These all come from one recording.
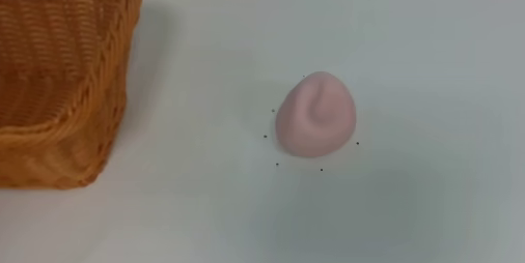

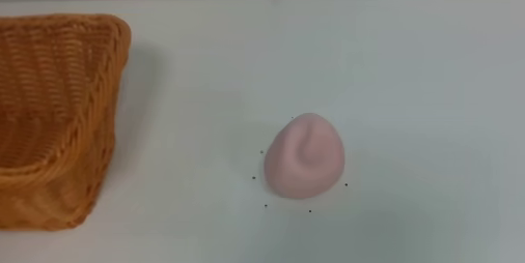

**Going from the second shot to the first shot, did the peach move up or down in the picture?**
up

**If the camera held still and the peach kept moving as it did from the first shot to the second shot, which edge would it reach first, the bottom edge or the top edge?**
the bottom edge

